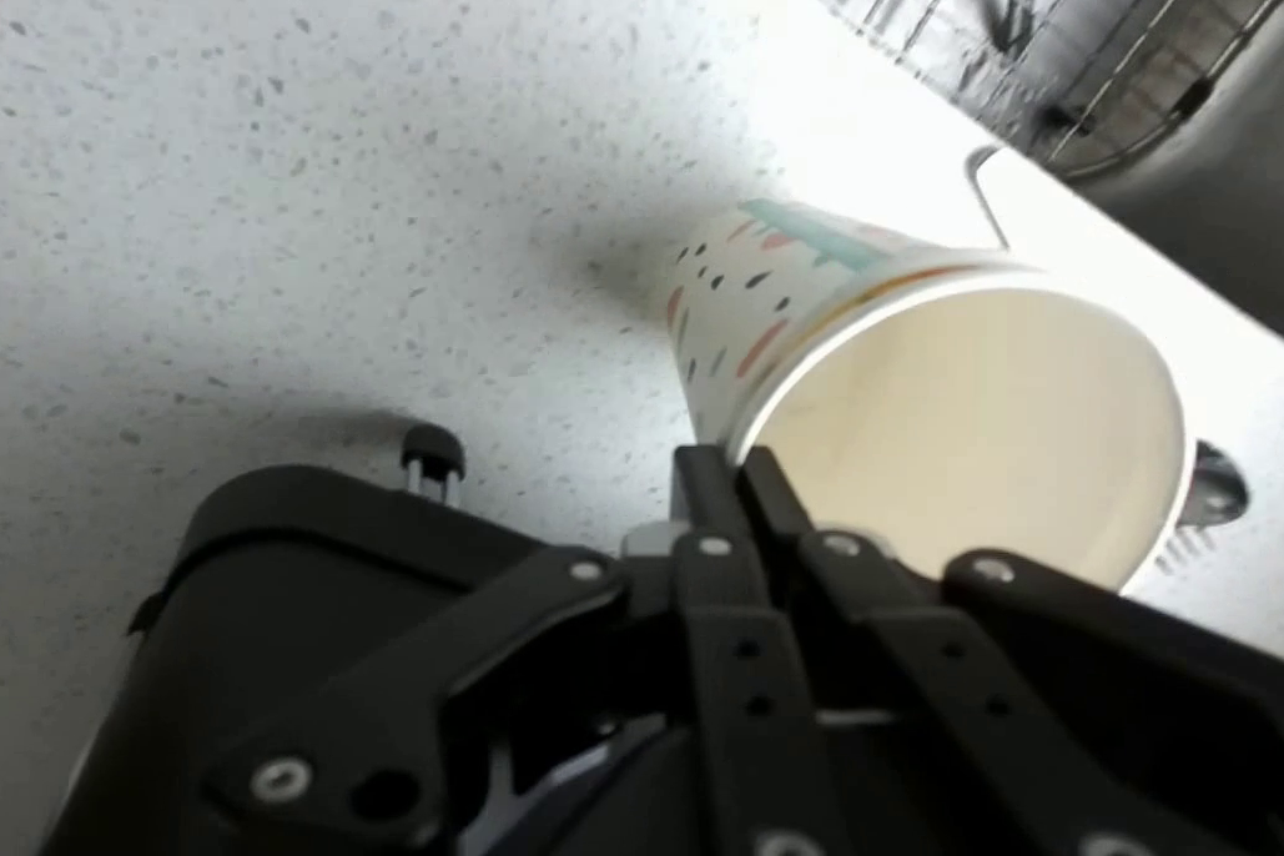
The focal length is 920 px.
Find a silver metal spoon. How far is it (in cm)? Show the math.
Pixel: (1214, 487)
Edges: (1209, 527), (1227, 457)
Apparent size = sqrt((1227 - 1209)**2 + (527 - 457)**2) = 72 px
Actual size ~ 2.5 cm
Distance = focal length * actual size / apparent size = 920 * 2.5 / 72 = 31.9 cm
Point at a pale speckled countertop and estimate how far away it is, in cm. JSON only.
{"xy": [312, 209], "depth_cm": 25.9}
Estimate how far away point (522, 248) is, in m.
0.271
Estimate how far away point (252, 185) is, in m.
0.255
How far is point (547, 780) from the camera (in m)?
0.115
